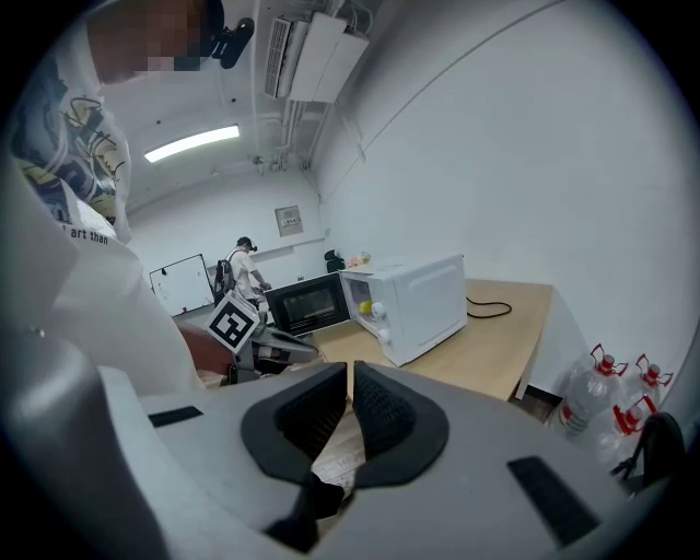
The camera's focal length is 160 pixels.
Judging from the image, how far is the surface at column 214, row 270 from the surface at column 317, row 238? About 2.00 m, straight-line.
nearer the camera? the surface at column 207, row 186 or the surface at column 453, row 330 The nearer one is the surface at column 453, row 330.
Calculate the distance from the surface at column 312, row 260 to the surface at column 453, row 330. It's about 2.98 m.
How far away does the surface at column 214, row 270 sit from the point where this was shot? Its depth is about 2.43 m.
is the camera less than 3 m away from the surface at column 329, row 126 Yes.
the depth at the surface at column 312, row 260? 3.18 m, roughly.
